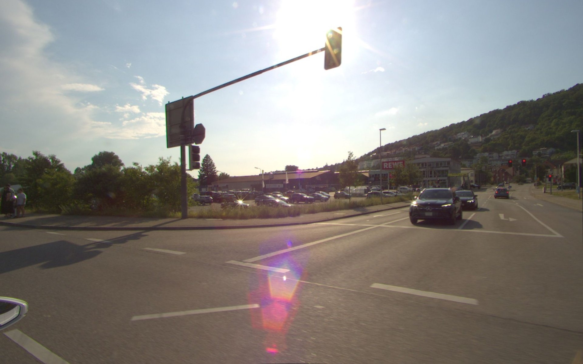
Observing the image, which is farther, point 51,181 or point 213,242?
point 51,181

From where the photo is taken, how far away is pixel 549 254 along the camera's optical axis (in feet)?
23.6

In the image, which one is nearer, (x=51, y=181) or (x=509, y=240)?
(x=509, y=240)

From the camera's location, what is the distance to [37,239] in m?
8.89

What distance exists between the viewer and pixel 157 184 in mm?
16761

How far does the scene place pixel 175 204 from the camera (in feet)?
53.9

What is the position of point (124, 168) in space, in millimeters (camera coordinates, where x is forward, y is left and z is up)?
(16741, 9394, 1040)

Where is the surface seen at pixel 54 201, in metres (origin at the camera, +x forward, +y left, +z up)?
(18.39, 14.65, -0.84)

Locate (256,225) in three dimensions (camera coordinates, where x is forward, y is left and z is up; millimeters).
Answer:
(12927, 1532, -1570)

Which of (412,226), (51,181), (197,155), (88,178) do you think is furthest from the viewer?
(51,181)

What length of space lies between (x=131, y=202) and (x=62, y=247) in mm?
9649

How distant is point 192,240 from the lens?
29.1 ft

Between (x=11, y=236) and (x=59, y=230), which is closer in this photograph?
(x=11, y=236)

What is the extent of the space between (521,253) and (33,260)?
438 inches

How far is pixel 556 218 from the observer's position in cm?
1674

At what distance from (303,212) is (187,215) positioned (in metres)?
9.00

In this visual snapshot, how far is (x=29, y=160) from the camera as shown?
2208cm

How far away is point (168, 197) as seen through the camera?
1616 centimetres

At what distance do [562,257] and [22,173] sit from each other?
1199 inches

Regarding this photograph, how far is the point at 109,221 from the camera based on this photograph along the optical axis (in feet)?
40.6

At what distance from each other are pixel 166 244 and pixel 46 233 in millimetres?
5293

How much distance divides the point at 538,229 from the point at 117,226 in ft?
54.4

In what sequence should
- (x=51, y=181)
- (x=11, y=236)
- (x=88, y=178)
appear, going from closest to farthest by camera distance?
(x=11, y=236)
(x=88, y=178)
(x=51, y=181)
